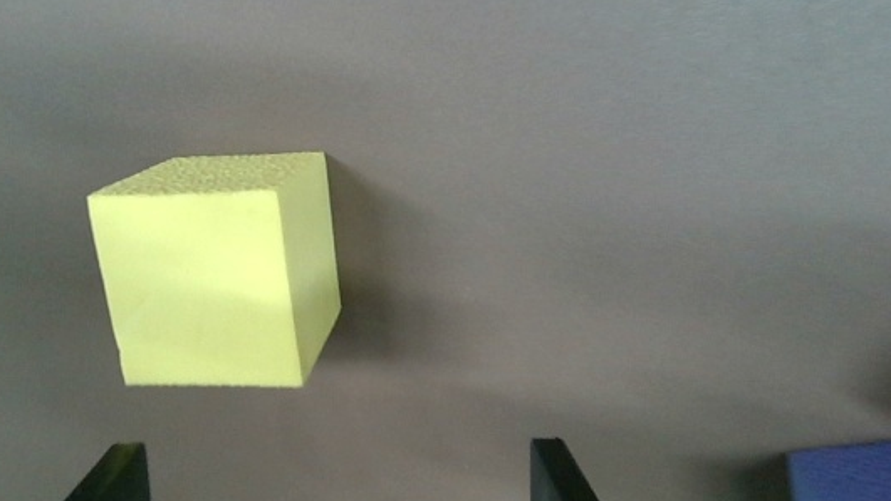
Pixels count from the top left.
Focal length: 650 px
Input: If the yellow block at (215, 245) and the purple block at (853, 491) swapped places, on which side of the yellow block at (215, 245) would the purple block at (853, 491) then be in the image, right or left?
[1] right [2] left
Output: 2
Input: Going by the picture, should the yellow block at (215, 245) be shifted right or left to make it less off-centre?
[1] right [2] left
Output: 1
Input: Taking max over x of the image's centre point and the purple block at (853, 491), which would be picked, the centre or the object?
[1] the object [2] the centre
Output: 1
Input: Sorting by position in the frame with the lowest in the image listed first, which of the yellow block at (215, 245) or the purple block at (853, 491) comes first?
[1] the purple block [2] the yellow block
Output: 1
